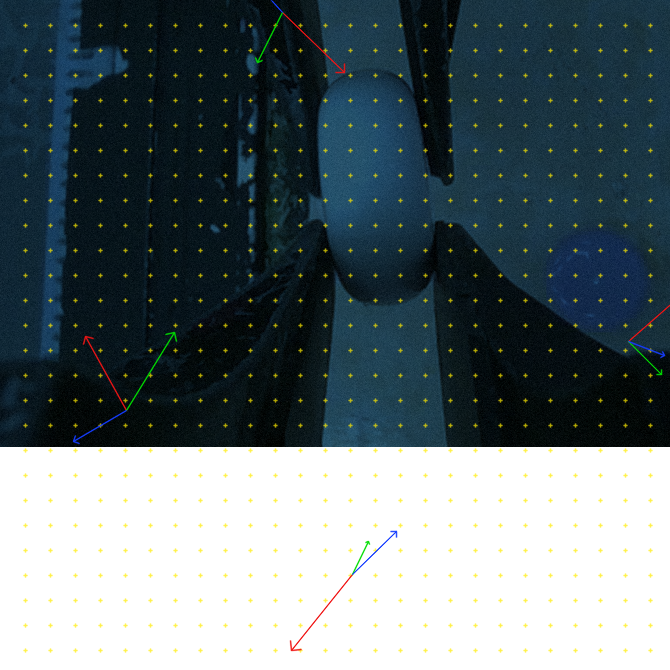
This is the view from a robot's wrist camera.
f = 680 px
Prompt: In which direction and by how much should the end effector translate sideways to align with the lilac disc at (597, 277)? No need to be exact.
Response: It's 95 mm right.

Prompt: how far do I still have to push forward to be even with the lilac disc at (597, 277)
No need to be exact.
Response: Approximately 79 mm.

